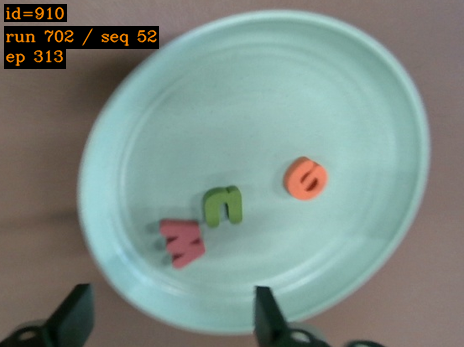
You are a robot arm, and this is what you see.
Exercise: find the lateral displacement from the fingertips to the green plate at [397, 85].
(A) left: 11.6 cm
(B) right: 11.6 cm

B

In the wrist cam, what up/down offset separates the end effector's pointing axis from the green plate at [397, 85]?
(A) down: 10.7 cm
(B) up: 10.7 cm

B

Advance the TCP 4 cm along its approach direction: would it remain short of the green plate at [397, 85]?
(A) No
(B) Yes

A

